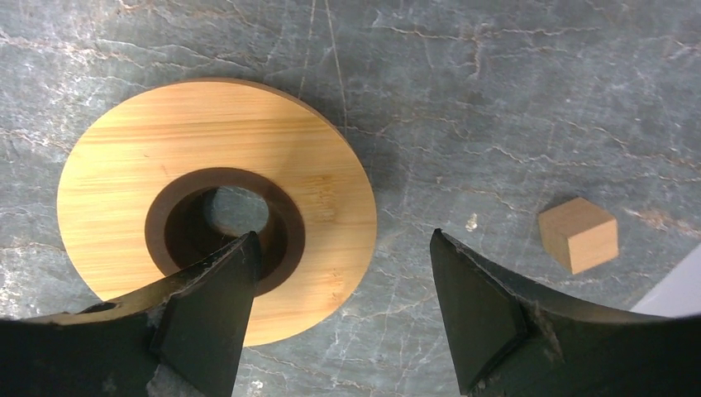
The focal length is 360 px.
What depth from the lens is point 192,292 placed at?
3.37 inches

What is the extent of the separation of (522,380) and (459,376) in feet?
0.154

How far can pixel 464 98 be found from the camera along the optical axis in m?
0.158

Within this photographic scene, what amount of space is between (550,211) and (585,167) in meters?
0.028

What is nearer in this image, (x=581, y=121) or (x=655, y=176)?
(x=581, y=121)

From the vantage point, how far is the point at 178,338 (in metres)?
0.079

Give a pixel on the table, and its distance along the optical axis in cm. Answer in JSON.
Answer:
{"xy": [496, 99], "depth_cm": 16.0}

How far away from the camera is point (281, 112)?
12.3cm

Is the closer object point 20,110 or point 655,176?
point 20,110

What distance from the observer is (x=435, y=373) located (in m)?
0.236

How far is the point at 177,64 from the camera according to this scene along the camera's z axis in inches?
5.32

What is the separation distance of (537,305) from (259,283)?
0.362ft

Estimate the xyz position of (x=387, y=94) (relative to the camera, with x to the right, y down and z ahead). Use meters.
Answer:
(0.016, -0.045, 0.152)

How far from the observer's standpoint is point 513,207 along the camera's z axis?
0.614 ft

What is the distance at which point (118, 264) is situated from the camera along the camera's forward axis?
0.139 metres

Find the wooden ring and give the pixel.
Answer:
[124, 157]

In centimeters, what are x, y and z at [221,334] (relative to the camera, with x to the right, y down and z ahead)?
(-3.7, 3.9, 10.4)

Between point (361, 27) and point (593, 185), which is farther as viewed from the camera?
point (593, 185)

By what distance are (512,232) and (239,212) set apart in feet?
0.470
